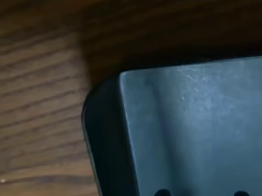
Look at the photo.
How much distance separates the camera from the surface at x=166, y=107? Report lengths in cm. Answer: 17.7
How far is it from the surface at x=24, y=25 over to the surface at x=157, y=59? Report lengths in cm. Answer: 6.1
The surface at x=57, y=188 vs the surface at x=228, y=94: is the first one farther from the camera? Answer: yes
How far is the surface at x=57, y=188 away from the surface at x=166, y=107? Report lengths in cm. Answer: 7.5
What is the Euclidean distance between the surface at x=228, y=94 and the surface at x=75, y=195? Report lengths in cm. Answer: 10.1
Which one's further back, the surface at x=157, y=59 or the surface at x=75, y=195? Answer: surface at x=75, y=195
